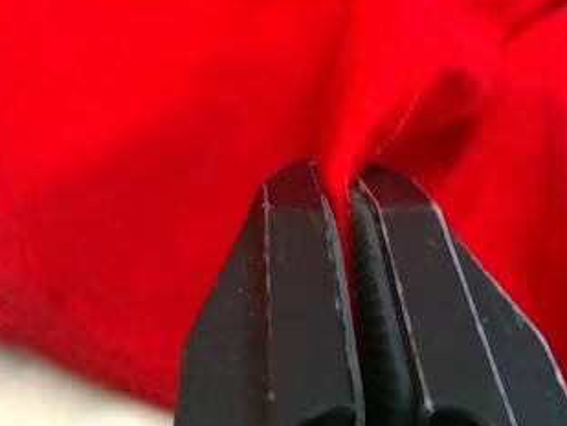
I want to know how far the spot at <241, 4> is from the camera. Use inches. 5.0 in
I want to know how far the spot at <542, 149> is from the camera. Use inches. 4.8 in
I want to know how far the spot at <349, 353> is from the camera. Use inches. 2.5 in
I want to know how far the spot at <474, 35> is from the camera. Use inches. 4.6 in
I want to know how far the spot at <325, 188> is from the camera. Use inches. 3.3 in
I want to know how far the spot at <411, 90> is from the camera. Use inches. 3.9 in
